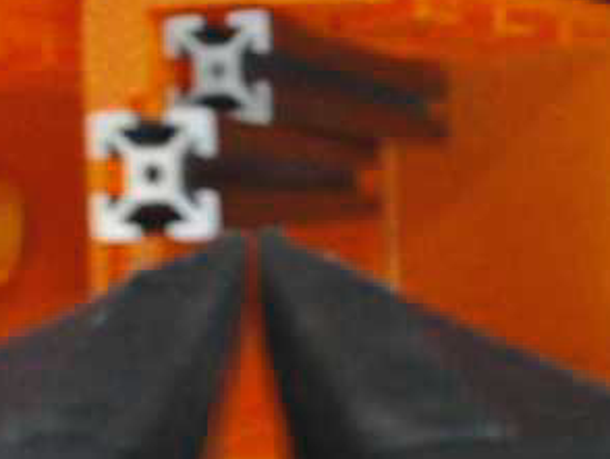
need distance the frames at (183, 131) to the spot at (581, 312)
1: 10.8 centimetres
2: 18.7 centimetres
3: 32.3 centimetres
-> 2
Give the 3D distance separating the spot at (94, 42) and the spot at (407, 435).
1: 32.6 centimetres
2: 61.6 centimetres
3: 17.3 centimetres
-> 3
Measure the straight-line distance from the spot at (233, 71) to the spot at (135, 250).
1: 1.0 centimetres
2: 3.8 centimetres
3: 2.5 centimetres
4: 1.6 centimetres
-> 2
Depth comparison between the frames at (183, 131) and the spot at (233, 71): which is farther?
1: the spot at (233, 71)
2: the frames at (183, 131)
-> 1
